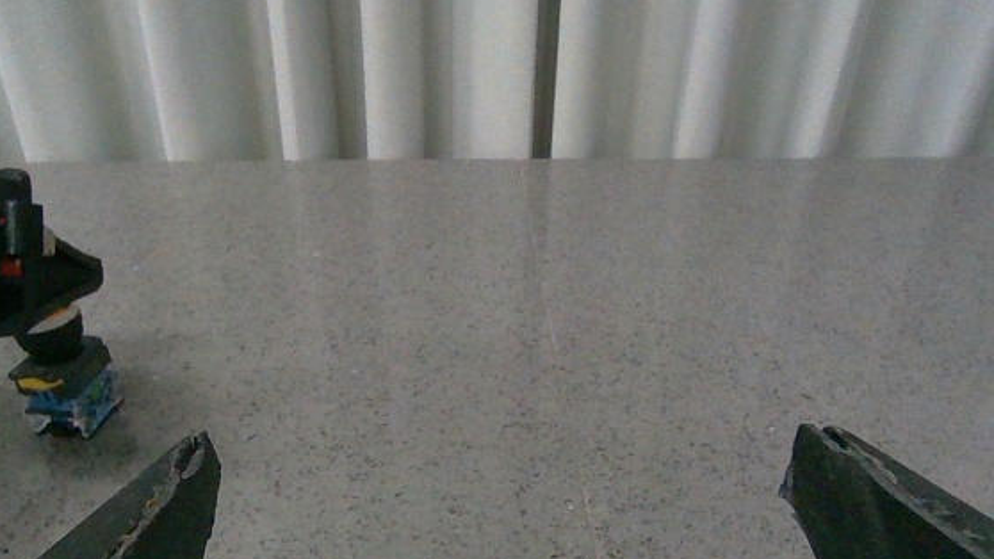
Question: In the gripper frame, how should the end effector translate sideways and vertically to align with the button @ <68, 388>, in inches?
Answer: To line the gripper up with the button @ <68, 388> in its own frame, it should move 6.8 in left and 5.2 in down.

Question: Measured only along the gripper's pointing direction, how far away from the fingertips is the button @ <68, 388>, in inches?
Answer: I'd say 7.3 in.

